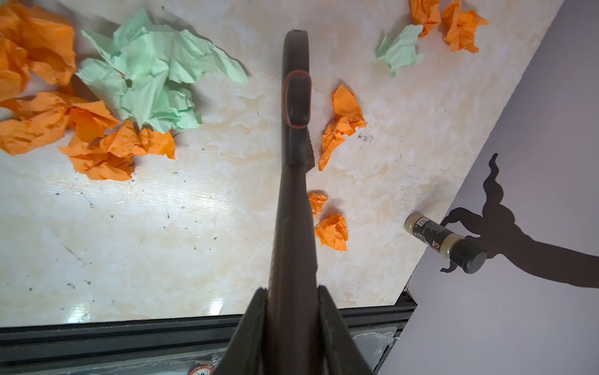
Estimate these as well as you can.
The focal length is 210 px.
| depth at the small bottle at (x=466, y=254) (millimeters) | 292 |
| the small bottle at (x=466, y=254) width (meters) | 0.036 |
